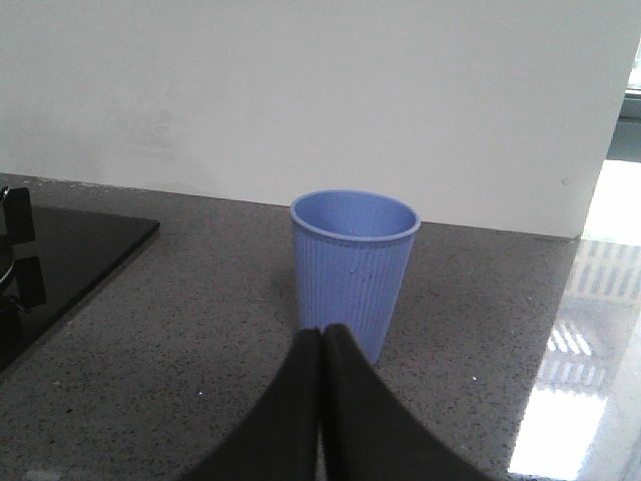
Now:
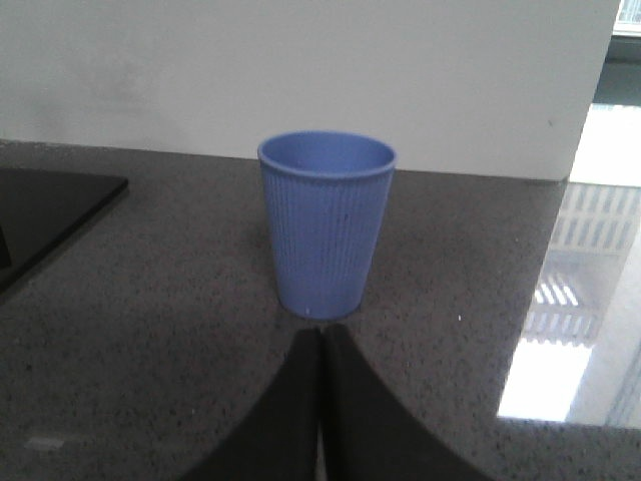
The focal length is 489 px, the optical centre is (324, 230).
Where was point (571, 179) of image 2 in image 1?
[583, 237]
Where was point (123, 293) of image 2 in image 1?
[155, 338]
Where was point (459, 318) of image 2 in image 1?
[473, 378]
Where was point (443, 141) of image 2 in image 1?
[459, 196]
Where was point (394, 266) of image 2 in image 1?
[411, 321]
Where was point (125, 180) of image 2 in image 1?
[156, 224]
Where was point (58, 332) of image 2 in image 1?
[95, 376]
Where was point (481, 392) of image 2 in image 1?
[494, 456]
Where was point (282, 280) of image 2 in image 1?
hidden
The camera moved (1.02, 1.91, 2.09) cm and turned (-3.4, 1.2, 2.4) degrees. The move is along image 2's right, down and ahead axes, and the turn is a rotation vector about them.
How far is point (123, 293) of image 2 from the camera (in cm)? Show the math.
Match in image 1: (155, 338)
Lens distortion: small
Corrected for the turn = (155, 338) rotated by (3.4, -1.2, -2.4) degrees = (150, 316)
Shift in x = 150 - 123 = 27 px
Pixels from centre = 150 - 324 = -174 px
Depth = (focal length * move right - pixels from centre * move ahead) / shift = (489 * 1.02 - (-174) * 2.09) / 27 = (498.78 - (-363.66)) / 27 = 862.44 / 27 = 31.9 cm
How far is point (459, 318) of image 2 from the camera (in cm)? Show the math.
Match in image 1: (473, 378)
Lens distortion: small
Corrected for the turn = (473, 378) rotated by (3.4, -1.2, -2.4) degrees = (465, 340)
Shift in y = 340 - 318 = 22 px
Pixels from centre = 340 - 230 = 110 px
Depth = (focal length * move down - pixels from centre * move ahead) / shift = (489 * 1.91 - 110 * 2.09) / 22 = (933.99 - 229.9) / 22 = 704.09 / 22 = 32.0 cm
